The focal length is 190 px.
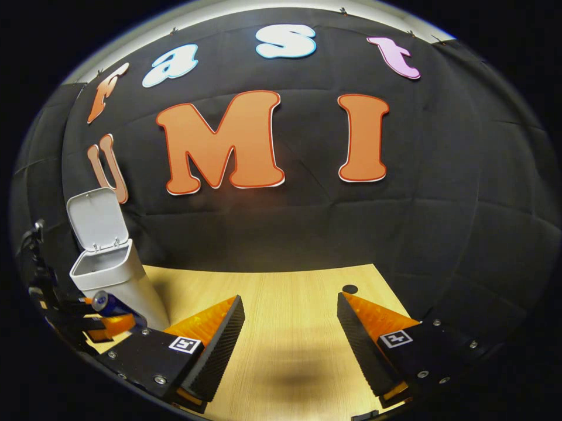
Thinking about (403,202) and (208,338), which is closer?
(208,338)

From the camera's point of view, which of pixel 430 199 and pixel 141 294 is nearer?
pixel 141 294

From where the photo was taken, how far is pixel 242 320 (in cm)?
13.3

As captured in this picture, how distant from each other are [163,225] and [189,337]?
662 mm

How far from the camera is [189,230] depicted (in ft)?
2.037

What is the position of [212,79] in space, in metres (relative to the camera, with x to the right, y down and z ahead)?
(-0.211, -0.458, 0.419)

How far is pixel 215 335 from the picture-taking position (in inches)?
3.38

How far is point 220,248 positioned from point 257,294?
234mm

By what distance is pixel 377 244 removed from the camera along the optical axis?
0.675 m

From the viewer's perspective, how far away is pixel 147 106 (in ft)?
1.406

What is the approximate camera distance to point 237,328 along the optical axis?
0.385 feet

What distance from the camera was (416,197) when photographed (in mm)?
591

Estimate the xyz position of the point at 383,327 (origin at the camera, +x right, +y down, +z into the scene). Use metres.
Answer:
(0.061, 0.079, 0.080)

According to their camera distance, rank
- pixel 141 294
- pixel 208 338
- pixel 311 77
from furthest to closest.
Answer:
pixel 311 77 → pixel 141 294 → pixel 208 338

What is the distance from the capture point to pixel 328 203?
59.8cm

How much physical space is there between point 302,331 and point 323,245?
0.350 metres

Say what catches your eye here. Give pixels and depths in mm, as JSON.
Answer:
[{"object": "bare wooden desktop", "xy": [287, 316], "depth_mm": 501}]

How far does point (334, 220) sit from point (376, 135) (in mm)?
357
